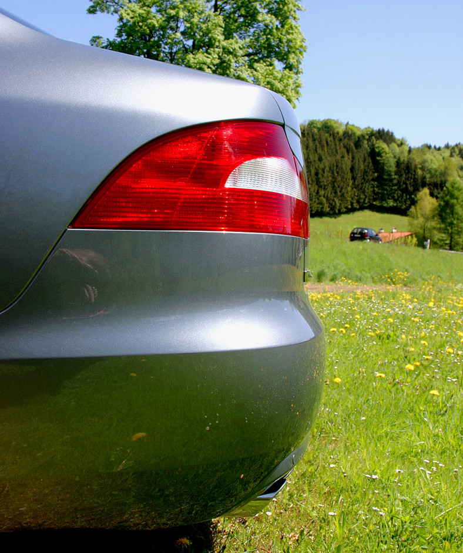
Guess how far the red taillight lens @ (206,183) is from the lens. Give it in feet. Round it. ~4 feet
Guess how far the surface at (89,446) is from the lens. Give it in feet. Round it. ~4 feet
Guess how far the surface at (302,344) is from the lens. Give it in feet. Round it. ~4 feet
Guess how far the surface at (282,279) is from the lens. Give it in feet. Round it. ~4 feet
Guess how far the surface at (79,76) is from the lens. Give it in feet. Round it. ~4 feet
